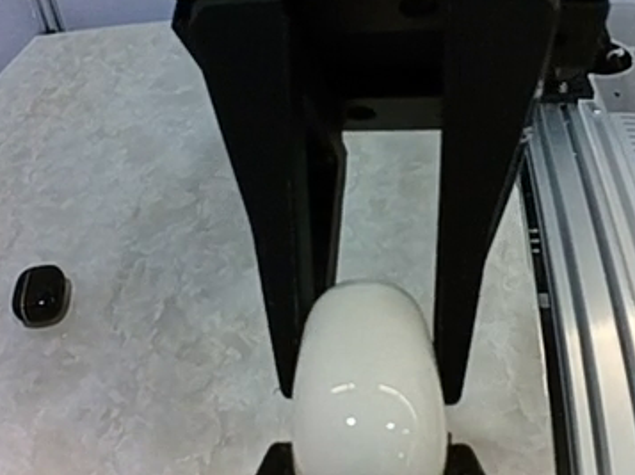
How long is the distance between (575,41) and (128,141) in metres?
0.57

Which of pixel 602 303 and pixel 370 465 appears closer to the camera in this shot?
pixel 370 465

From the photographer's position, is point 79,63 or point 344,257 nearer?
point 344,257

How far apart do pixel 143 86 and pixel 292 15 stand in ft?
2.13

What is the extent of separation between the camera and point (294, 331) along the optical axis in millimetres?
116

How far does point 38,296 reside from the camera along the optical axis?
458mm

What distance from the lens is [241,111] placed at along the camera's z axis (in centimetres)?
11.0

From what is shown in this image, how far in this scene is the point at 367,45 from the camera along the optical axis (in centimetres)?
13.4

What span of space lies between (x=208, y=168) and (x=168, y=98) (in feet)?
0.51

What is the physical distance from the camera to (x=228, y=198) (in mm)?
544

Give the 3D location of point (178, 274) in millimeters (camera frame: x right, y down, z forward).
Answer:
(-113, 31, 487)

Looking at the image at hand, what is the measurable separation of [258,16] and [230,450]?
1.064 feet

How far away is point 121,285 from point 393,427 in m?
0.44

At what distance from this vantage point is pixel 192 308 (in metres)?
0.46

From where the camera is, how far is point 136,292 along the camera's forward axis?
1.566ft

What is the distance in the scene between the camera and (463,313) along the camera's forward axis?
111 millimetres

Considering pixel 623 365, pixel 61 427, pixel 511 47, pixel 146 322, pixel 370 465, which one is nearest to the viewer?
pixel 370 465

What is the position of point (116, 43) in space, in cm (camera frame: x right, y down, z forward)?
(-29.6, -27.3, 81.7)

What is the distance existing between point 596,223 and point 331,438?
17.55 inches

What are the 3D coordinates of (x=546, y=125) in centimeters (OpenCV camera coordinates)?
(22.4, -10.7, 55.6)

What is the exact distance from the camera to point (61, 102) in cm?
71.7

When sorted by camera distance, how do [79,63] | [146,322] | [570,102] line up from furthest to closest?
[79,63]
[570,102]
[146,322]

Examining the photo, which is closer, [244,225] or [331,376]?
[331,376]
